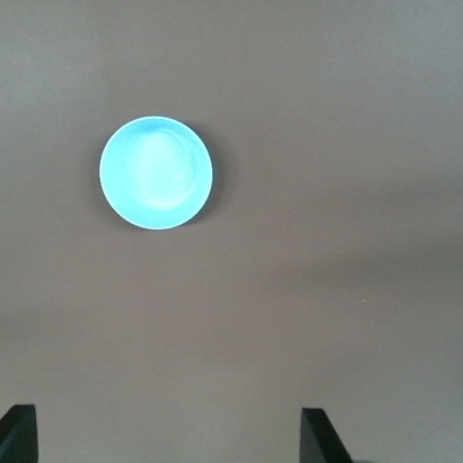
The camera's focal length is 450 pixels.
remaining stroke from the gripper tips to the blue bowl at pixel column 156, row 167: 0.370 metres
the blue bowl side relative to gripper (left/right): left
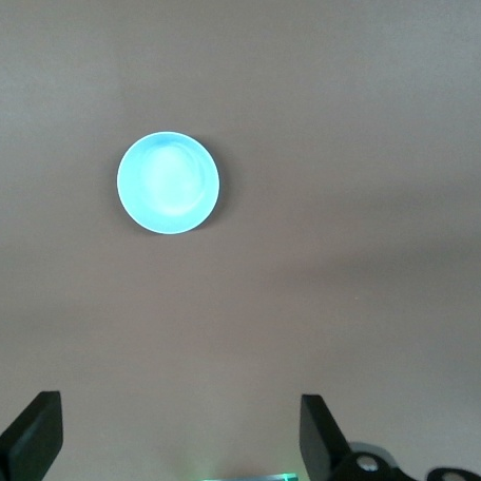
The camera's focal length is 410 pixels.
remaining stroke from the gripper tips to the blue bowl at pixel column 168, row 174: 0.370 metres
the blue bowl side relative to gripper (left/right): left
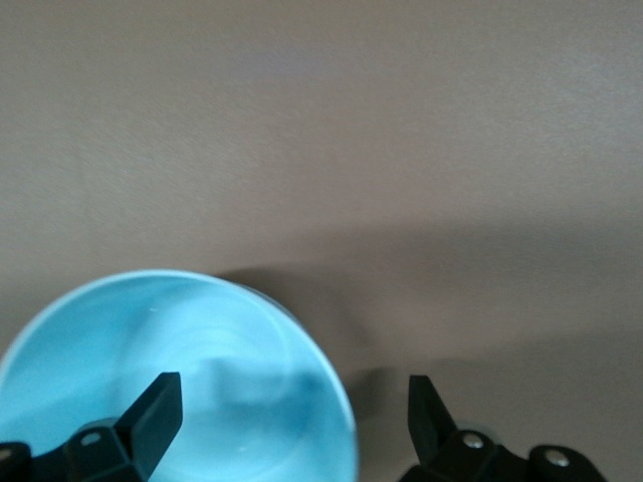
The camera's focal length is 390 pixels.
the blue bowl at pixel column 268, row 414 side relative to gripper (left/right): left
